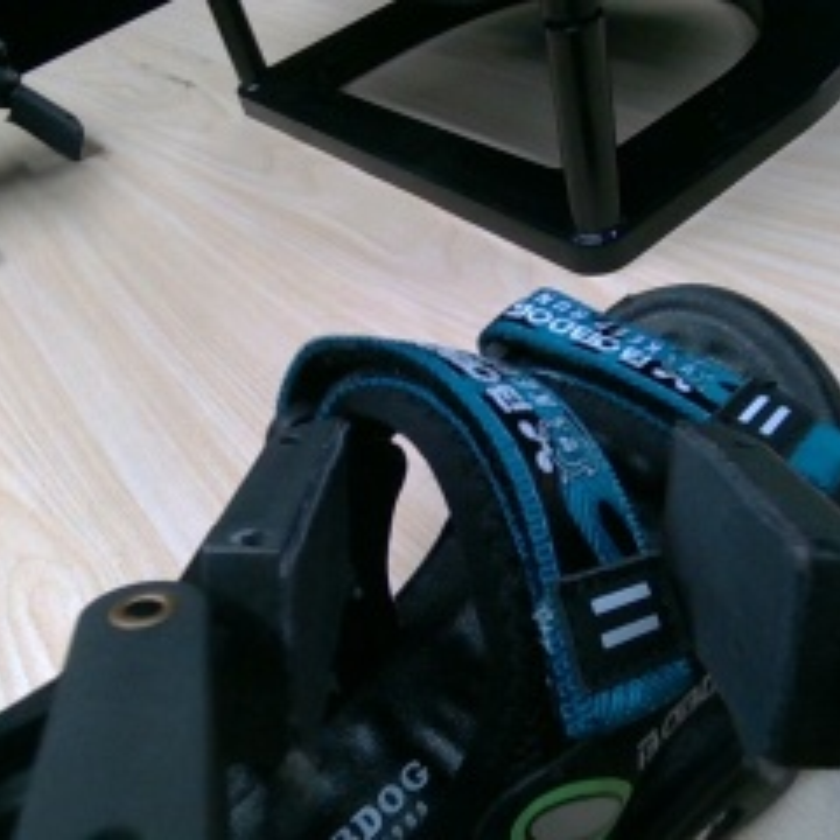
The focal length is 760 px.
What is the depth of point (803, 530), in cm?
6.9
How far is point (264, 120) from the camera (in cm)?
38.9
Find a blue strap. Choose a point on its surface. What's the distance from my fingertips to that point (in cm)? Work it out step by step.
Where the fingertips would meet: at (493, 464), depth ≈ 11.2 cm
Blue strap: at (607, 614), depth ≈ 9.0 cm
Forward = object depth − fingertip depth = 9.0 − 11.2 = -2.2 cm
Right of the fingertips ≈ 1.2 cm
Down from the fingertips ≈ 1.6 cm
Total distance = √(forward² + right² + down²) = √((-2.2)² + 1.2² + 1.6²) = 3.0 cm
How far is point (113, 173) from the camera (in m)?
0.401
